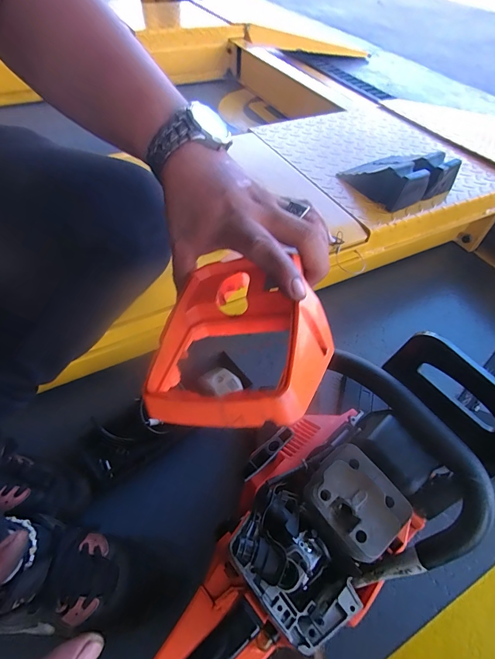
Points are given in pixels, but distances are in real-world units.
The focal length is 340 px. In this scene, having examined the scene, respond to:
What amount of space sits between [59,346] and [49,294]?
61 millimetres

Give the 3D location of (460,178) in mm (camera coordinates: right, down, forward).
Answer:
(487, -345, 792)

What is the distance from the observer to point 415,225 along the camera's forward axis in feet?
2.285

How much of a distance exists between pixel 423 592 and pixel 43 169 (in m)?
0.716

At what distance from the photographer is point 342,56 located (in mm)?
1878

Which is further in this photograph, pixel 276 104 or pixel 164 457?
pixel 276 104

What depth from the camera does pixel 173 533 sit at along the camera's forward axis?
18.01 inches

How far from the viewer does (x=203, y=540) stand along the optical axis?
449 millimetres

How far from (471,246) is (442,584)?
784 mm

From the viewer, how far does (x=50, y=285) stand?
1.283 feet

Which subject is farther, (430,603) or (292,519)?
(430,603)

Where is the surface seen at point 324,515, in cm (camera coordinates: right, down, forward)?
(7.6, 18.4, 33.0)

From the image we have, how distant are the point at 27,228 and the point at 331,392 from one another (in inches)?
21.58

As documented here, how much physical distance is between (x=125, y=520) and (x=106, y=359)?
25.1 cm

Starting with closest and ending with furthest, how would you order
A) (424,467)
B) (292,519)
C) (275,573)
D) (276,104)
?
(275,573), (292,519), (424,467), (276,104)

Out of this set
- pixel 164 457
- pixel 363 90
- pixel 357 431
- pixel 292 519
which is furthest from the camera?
pixel 363 90

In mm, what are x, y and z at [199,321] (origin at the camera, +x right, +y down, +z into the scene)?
(-40, -6, 281)

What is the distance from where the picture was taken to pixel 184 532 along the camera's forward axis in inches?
18.05

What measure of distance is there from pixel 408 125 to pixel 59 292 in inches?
39.64

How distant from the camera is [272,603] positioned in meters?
0.302

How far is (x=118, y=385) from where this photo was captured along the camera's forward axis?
0.621 metres

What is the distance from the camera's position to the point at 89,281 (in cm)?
40.9

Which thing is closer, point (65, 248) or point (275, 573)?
point (275, 573)
